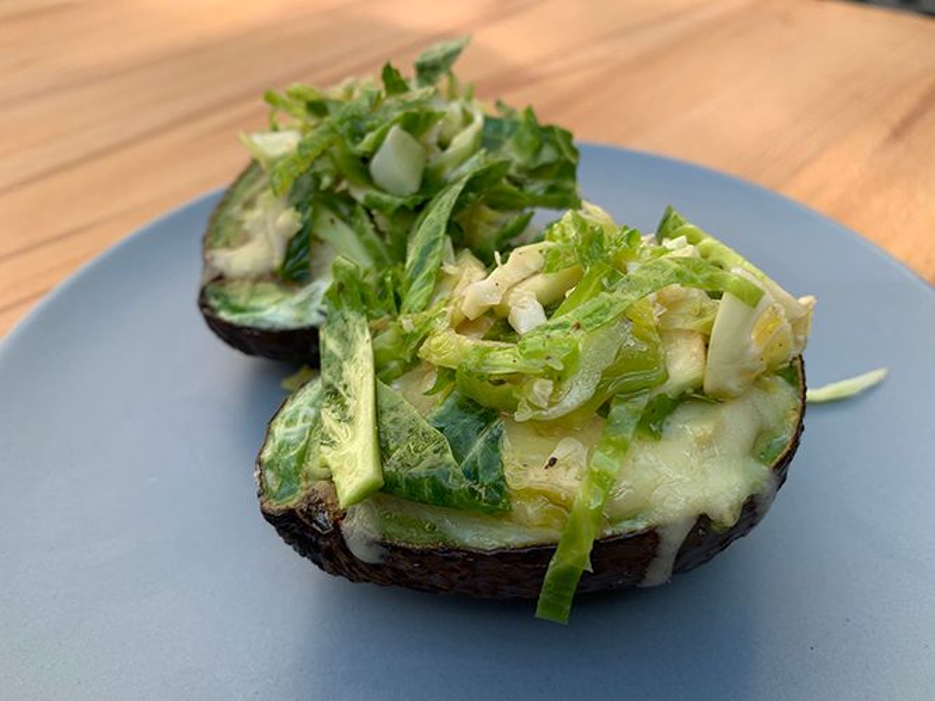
[INFO] length (the baked avocado half located at <543, 419>): 97 mm
[INFO] grip width for the chopped green leaf located at <348, 390>: 9 mm
[INFO] spatial distance the chopped green leaf located at <348, 390> to the baked avocado half located at <543, 419>: 41 mm
[INFO] the chopped green leaf located at <348, 390> depth: 274 mm
[INFO] breadth of the baked avocado half located at <543, 419>: 59 mm
